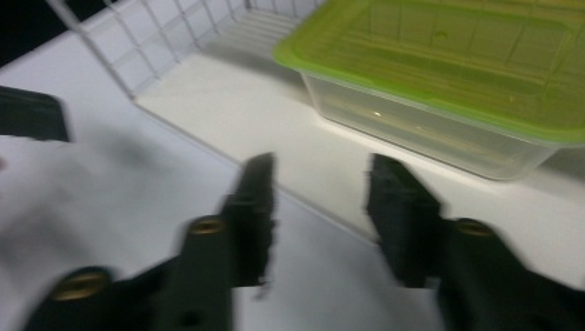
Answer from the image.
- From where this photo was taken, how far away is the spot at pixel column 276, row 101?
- Approx. 8.6 inches
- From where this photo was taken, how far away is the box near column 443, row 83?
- Approx. 7.9 inches
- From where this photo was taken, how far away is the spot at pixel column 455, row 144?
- Approx. 5.8 inches
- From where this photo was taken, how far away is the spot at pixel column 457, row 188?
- Approx. 6.1 inches
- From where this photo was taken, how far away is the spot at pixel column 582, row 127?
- Approx. 4.1 inches
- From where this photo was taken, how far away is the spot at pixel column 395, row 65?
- Approx. 8.6 inches
